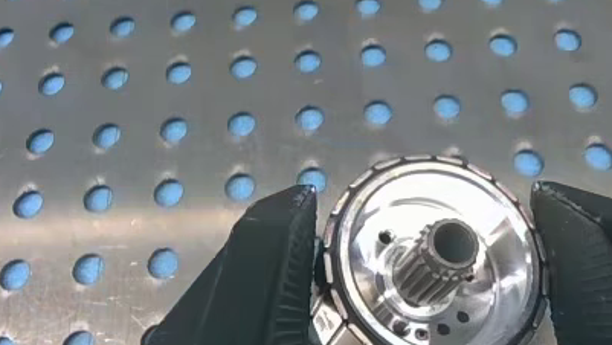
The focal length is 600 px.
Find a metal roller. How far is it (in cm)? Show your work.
Location: (432, 289)
Edge pixels: (324, 274), (545, 274)
Apparent size = 545 − 324 = 221 px
Real size ≈ 3.5 cm
Depth = focal length × real size ÷ apparent size = 600 × 3.5 ÷ 221 = 9.5 cm
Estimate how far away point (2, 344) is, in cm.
12.7
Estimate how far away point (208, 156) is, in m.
0.149
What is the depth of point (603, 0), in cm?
16.9
